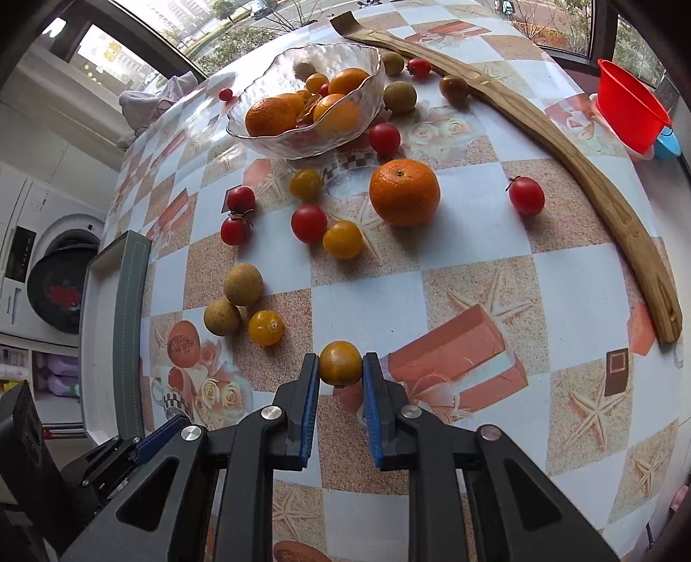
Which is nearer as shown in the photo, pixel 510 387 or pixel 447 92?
pixel 510 387

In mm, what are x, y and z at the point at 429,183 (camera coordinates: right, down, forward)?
(45, -56, 119)

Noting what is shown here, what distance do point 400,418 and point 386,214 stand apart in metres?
0.099

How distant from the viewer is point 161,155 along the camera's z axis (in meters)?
0.323

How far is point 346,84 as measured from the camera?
0.150 meters

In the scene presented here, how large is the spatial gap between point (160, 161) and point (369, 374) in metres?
0.447

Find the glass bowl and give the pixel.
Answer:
[277, 143]

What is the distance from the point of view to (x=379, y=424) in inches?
2.83

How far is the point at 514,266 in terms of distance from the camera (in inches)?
4.71

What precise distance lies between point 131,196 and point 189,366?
1.202ft

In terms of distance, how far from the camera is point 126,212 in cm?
33.3

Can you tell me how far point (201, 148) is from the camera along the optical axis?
263mm

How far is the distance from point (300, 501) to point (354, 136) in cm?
25.0

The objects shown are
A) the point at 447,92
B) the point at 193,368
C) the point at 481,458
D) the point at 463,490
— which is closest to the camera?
the point at 481,458

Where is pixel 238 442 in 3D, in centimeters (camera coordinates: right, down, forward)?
(-2.7, 4.0, 6.1)

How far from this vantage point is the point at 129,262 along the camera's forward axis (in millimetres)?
230

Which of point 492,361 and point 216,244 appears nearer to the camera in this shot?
point 492,361

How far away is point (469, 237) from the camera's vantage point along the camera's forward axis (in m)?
0.132
